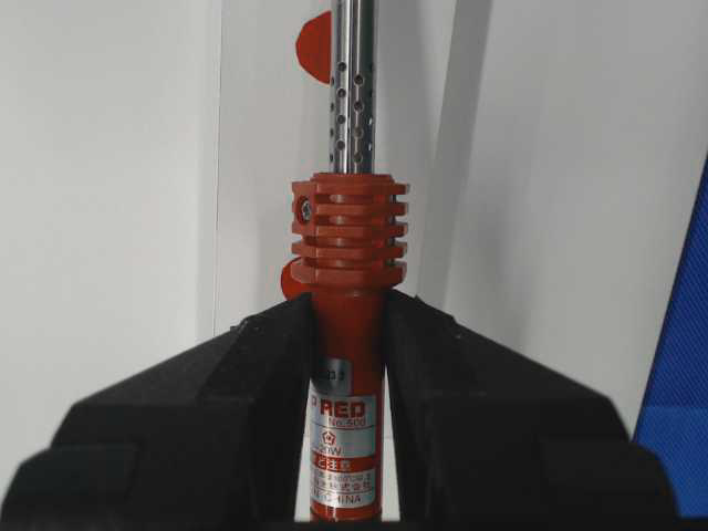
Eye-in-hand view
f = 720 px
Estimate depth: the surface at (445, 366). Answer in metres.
Roughly 0.096 metres
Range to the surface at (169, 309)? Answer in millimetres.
Roughly 222 millimetres
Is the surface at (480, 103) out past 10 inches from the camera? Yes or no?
No
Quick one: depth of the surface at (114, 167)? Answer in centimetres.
Roughly 20.3 centimetres
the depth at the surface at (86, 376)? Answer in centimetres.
Roughly 23.0 centimetres
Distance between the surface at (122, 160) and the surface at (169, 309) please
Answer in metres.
Roughly 0.048 metres
